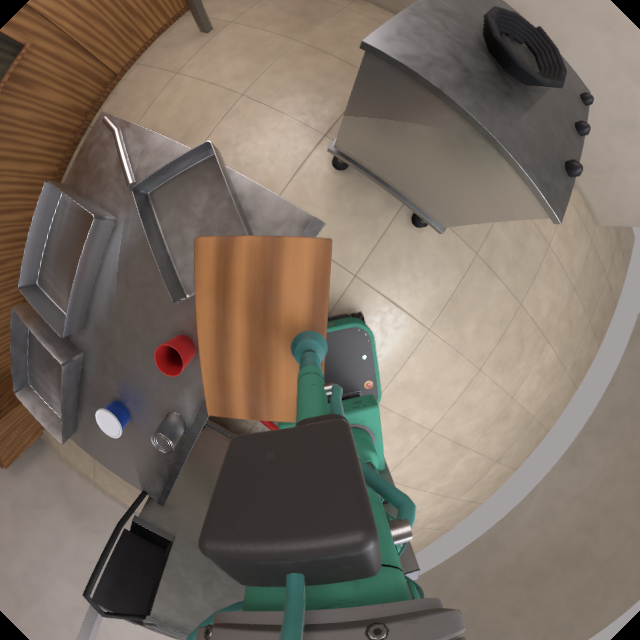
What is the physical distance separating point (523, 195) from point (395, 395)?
143.9 cm

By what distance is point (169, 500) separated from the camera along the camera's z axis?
78.5 centimetres

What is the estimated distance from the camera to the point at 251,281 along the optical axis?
0.213 meters

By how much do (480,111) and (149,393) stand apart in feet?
3.618

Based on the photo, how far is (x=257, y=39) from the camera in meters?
0.979

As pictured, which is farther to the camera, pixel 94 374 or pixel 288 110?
pixel 288 110

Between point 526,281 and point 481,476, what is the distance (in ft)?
6.656

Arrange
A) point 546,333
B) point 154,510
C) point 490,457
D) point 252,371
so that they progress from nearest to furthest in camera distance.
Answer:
point 252,371
point 154,510
point 546,333
point 490,457

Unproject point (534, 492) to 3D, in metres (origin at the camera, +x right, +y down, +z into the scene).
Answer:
(3.176, 2.554, 2.301)

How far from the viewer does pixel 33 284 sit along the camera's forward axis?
0.454m

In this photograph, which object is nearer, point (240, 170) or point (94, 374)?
point (94, 374)

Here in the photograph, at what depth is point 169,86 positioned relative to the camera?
1026 millimetres

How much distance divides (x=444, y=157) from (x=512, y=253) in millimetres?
1298

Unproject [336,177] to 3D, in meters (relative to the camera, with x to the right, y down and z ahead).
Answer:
(0.092, -0.792, 1.299)

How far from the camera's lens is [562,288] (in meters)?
1.566

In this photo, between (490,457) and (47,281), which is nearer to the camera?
(47,281)

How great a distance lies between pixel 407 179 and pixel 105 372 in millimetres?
1277

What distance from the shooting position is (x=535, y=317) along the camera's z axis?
5.276ft

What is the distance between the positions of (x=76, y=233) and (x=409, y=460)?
2.416 metres

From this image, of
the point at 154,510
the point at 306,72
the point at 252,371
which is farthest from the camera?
the point at 306,72

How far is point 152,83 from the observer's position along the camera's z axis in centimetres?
99.4

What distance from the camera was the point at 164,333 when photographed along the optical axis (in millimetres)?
551

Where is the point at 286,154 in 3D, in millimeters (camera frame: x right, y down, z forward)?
(-187, -925, 1246)
